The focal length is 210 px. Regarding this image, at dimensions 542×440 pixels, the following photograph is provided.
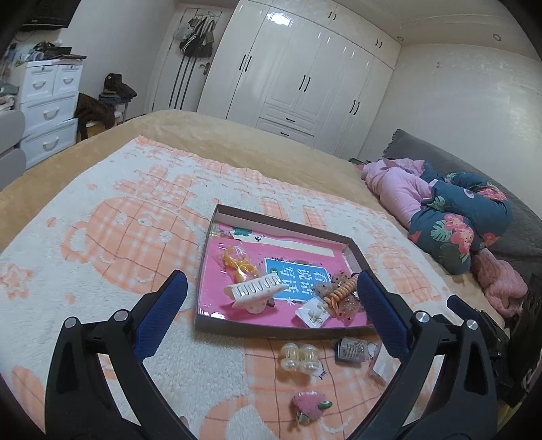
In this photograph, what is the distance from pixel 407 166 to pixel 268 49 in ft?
6.925

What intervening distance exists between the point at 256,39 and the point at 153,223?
8.917 ft

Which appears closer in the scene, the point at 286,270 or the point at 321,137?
the point at 286,270

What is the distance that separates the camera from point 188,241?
0.318m

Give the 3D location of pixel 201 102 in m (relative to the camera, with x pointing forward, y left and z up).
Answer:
(2.274, 0.884, 1.436)

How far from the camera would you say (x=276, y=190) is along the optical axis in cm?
60.2

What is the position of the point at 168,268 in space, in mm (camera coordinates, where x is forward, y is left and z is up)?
(256, 141, -73)

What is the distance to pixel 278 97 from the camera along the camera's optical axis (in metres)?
2.380

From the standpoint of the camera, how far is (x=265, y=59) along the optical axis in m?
2.074

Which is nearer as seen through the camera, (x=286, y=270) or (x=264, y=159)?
(x=286, y=270)

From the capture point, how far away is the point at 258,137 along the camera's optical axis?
1326 mm

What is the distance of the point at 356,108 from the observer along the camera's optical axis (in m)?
2.526

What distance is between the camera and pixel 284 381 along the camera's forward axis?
0.179m

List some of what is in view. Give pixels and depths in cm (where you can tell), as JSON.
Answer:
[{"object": "pink liner", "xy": [248, 317], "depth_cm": 24.3}, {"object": "pink felt brooch", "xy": [310, 403]}, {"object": "orange spiral hair tie", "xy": [340, 293]}]

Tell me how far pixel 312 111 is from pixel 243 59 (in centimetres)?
116.0

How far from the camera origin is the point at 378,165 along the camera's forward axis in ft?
4.094

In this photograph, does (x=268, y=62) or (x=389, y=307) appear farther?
(x=268, y=62)

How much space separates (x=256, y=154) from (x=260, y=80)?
76.50 inches
